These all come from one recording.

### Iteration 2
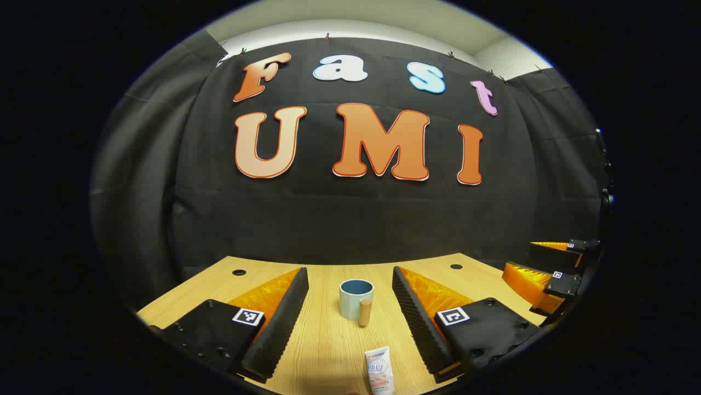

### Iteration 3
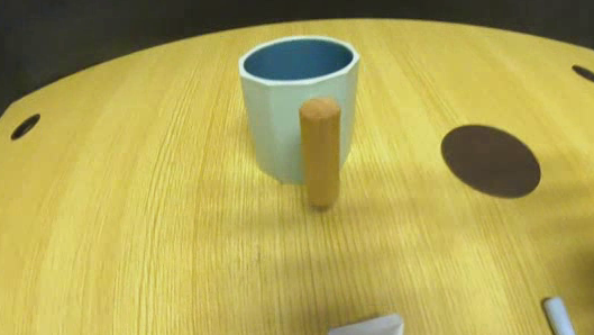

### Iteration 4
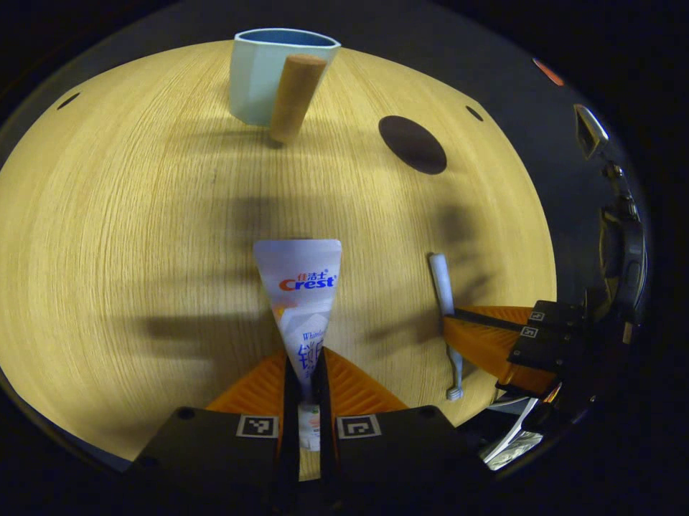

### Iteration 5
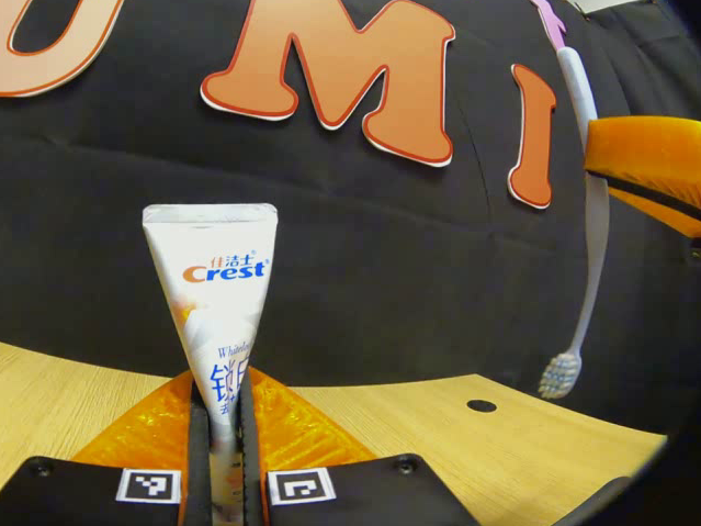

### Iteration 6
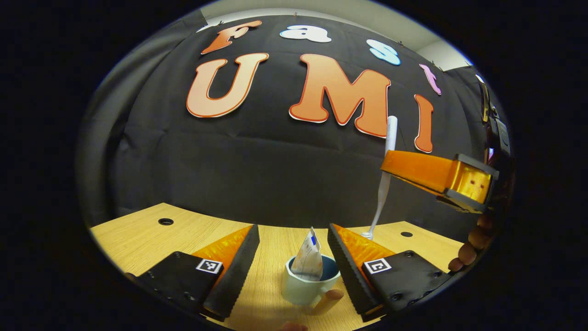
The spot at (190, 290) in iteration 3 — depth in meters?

About 0.229 m

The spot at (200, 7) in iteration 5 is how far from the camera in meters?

About 0.323 m

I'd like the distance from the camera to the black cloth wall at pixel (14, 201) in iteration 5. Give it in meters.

About 0.280 m

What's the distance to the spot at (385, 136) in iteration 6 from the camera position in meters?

About 0.472 m

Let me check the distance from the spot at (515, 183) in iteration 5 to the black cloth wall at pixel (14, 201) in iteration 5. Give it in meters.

About 0.838 m

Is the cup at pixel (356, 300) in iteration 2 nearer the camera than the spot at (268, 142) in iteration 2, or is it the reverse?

The cup at pixel (356, 300) in iteration 2

